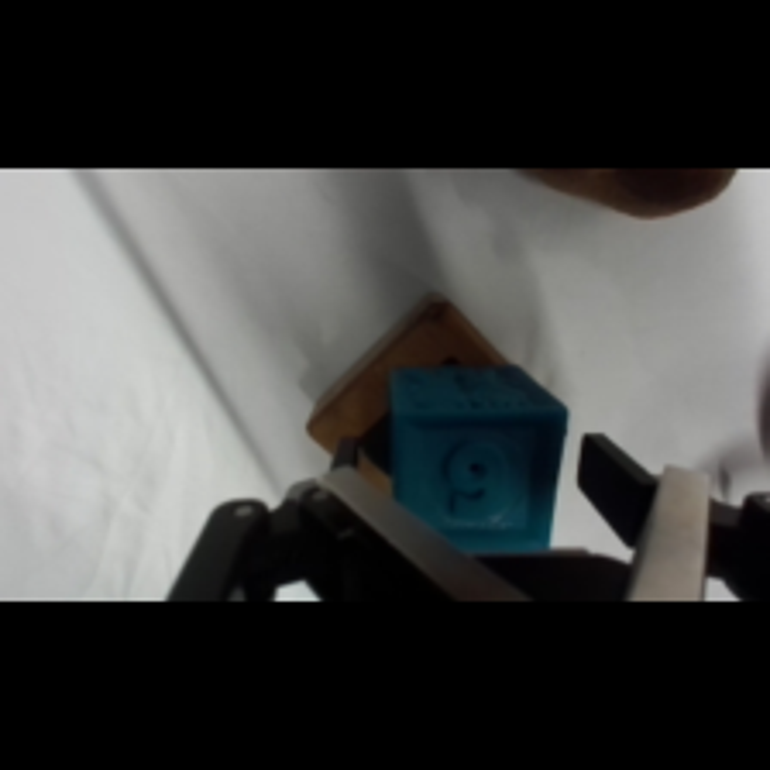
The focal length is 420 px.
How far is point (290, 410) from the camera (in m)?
0.229
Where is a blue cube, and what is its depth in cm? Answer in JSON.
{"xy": [476, 452], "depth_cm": 14.2}
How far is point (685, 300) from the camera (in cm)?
20.7
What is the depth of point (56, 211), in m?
0.198
